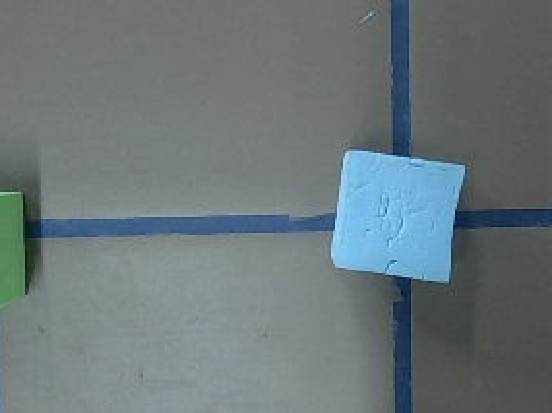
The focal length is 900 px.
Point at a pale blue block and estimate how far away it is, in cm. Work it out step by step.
Location: (396, 200)
Edges: (338, 208), (454, 224)
Apparent span = √((454 − 338)² + (224 − 208)²) = 117 px
True span ≈ 5.8 cm
Depth = focal length × true span / apparent span = 900 × 5.8 / 117 = 44.6 cm
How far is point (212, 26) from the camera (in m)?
0.50
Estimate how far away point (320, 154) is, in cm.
50.6
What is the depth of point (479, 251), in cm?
51.0
